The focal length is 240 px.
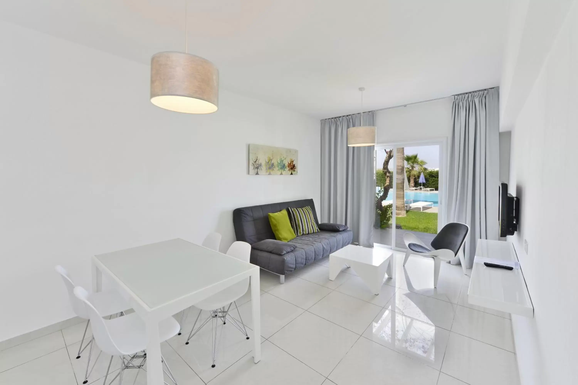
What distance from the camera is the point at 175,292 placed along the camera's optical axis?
5.07ft

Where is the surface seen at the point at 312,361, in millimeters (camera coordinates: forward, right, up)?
(1936, 185, -1342)

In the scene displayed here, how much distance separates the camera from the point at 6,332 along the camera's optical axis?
2084mm

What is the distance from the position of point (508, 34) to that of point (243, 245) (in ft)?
9.17

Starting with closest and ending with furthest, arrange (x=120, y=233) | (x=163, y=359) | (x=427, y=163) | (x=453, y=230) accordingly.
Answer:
1. (x=163, y=359)
2. (x=120, y=233)
3. (x=453, y=230)
4. (x=427, y=163)

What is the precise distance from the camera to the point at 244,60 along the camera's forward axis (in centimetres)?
265

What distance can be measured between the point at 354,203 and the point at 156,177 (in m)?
3.65

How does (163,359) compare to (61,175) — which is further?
(61,175)

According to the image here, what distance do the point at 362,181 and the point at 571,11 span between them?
4050 mm

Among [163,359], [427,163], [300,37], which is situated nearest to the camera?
[163,359]

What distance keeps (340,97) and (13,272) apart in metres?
4.27

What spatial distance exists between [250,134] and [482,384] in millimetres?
3793

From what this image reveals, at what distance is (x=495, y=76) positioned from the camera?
10.0ft

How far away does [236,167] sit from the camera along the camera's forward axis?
379 centimetres

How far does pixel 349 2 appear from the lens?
69.4 inches

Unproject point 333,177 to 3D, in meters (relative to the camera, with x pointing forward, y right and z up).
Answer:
(5.26, 0.95, 0.33)

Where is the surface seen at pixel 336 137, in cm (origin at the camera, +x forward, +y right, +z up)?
(520, 101, 118)

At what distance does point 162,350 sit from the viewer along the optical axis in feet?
6.75

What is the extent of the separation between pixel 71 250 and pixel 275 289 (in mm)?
2208

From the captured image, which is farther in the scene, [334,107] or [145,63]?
[334,107]

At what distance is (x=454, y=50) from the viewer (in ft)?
7.97

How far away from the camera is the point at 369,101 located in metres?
4.04

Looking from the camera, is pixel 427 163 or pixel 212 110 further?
pixel 427 163
